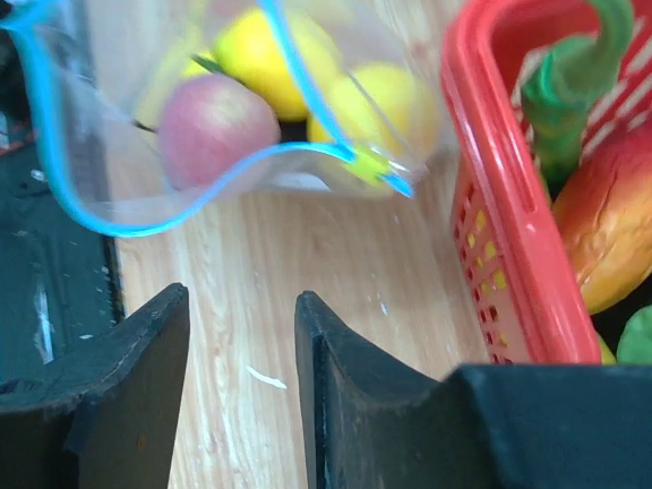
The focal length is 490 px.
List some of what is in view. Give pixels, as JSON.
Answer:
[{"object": "bag", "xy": [126, 173]}]

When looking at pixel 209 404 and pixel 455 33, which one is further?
pixel 209 404

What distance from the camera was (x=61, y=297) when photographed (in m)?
0.402

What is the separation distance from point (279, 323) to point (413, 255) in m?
0.118

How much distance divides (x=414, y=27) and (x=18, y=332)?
432 millimetres

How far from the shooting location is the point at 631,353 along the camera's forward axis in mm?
233

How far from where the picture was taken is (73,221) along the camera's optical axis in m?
0.410

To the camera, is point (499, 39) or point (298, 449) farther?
point (298, 449)

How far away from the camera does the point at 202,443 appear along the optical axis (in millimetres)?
378

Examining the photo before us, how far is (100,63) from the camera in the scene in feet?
1.423

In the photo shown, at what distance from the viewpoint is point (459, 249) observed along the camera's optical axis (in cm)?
36.4

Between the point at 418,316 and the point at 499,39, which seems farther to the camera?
the point at 418,316

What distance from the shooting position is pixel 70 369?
7.8cm

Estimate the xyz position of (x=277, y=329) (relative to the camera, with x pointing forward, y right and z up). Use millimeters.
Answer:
(387, -39, -68)

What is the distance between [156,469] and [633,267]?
0.222 meters

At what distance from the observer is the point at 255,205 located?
15.86 inches

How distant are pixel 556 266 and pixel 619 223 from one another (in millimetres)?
114

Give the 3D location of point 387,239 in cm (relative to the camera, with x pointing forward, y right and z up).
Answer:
(39.0, 4.7, 0.4)
